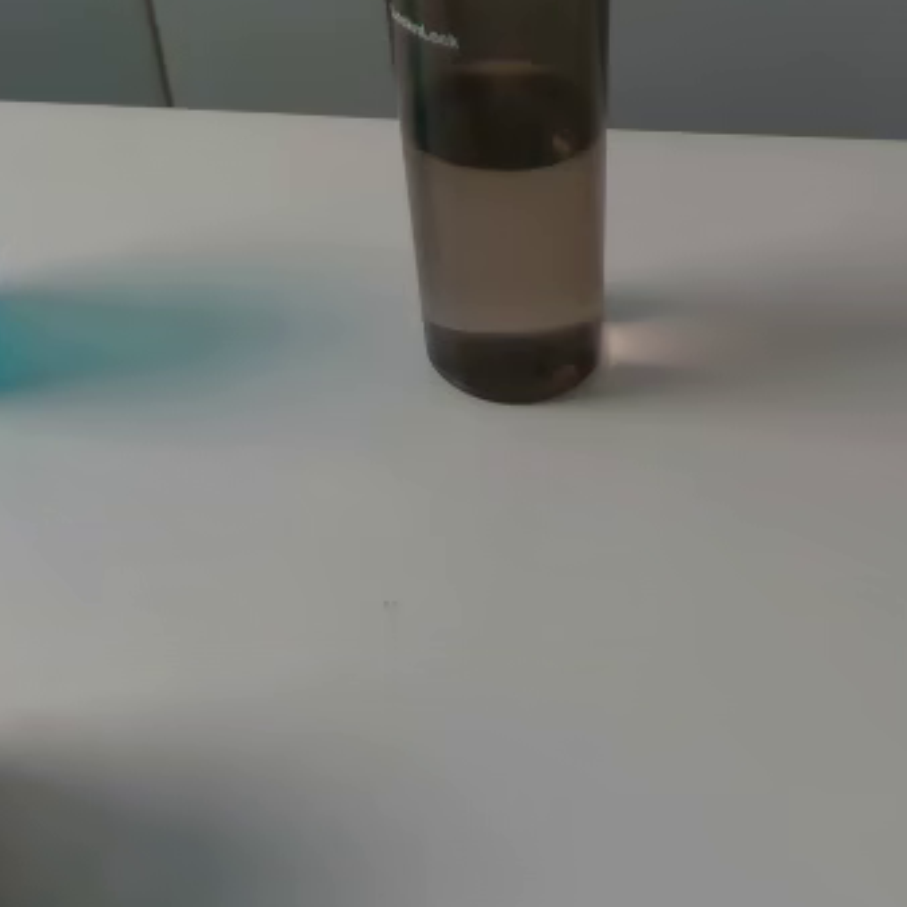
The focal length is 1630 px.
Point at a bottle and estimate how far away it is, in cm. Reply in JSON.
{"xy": [500, 17], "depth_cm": 44.3}
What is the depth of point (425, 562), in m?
0.495
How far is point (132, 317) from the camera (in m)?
0.570
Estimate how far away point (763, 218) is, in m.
0.628
